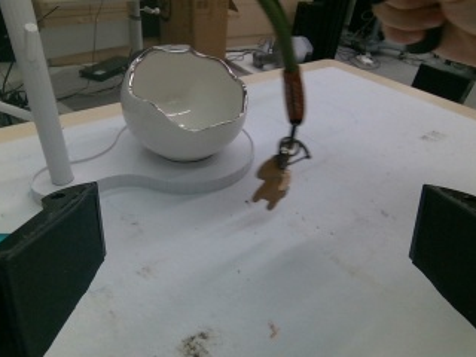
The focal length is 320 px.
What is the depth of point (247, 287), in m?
0.257
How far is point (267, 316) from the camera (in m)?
0.239
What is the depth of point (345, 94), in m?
0.618
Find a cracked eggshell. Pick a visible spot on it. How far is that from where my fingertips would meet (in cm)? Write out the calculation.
Where the fingertips would meet: pixel (252, 200), depth ~ 11.4 cm
Cracked eggshell: pixel (183, 101), depth ~ 39.8 cm
Ahead = object depth - fingertip depth = 39.8 - 11.4 = 28.4 cm
Right of the fingertips ~ -6.0 cm
Down from the fingertips ~ -10.2 cm
Total distance = sqrt(ahead**2 + right**2 + down**2) = sqrt(28.4**2 + (-6.0)**2 + (-10.2)**2) = 30.8 cm
